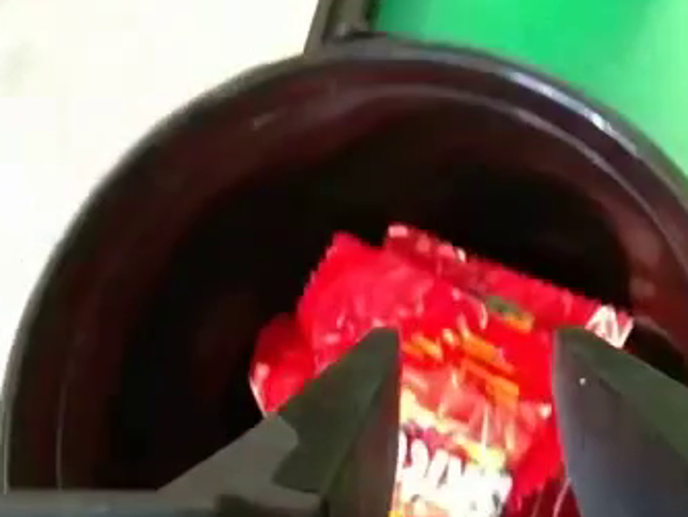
Going by the picture from the wrist, should the gripper shift up or shift down to point at the black bucket at column 374, row 133?
=> up
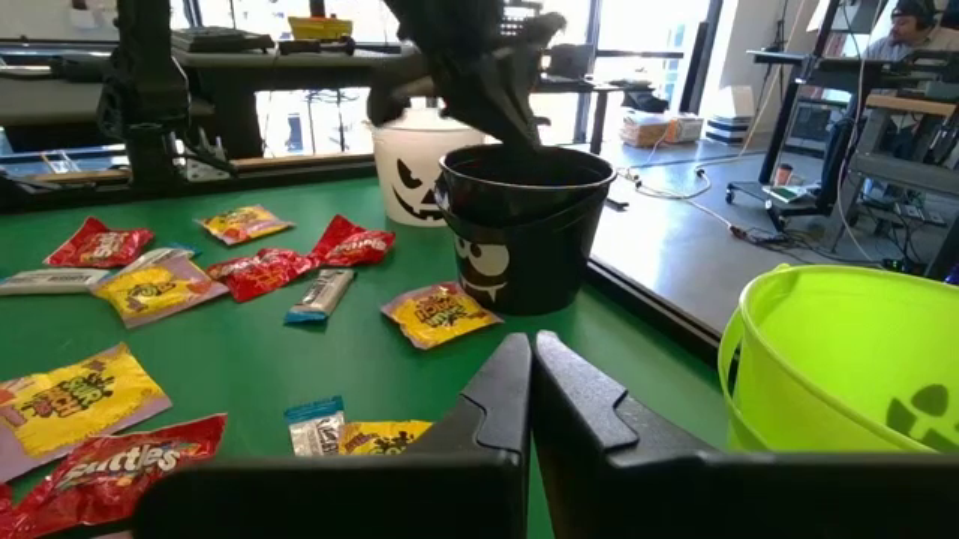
Going by the picture from the wrist, should the gripper shift up or shift down to point at the red squarish packet at column 87, row 494?
=> down
